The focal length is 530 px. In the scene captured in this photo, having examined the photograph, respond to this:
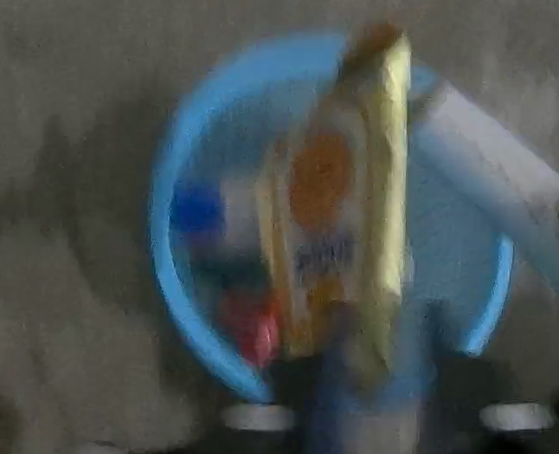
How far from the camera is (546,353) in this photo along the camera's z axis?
1.906ft

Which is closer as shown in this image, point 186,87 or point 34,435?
point 34,435

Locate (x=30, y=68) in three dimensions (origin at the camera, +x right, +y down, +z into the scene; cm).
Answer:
(-28.7, -16.6, 53.3)

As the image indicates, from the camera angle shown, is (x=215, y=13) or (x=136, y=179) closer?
(x=136, y=179)

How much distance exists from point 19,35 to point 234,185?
36.8cm

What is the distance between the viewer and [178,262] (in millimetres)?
327

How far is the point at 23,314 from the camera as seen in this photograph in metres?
0.483

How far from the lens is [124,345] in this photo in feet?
1.635

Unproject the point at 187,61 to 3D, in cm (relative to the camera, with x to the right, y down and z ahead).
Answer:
(-10.8, -18.1, 57.1)

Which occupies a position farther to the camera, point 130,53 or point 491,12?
point 491,12

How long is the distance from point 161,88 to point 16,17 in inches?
8.30

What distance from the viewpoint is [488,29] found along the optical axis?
2.204ft

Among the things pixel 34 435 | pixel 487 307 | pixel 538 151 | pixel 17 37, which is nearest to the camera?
pixel 487 307

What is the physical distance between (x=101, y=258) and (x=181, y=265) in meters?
0.215

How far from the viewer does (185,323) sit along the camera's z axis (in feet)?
1.002

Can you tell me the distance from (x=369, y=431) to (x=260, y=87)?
0.375m

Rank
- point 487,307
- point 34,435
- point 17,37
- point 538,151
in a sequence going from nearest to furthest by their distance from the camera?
point 487,307 → point 34,435 → point 17,37 → point 538,151

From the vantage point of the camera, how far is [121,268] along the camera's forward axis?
0.513m

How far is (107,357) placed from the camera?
49.3 cm

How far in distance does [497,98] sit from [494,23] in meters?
0.127

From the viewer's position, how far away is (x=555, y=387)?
1.881 feet

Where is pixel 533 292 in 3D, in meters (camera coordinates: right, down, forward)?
(0.307, 0.085, 0.595)

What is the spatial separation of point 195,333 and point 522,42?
2.094 feet
